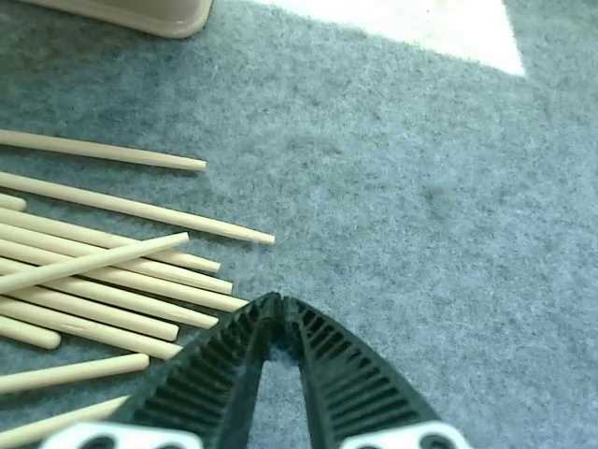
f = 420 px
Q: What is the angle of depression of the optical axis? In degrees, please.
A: 64
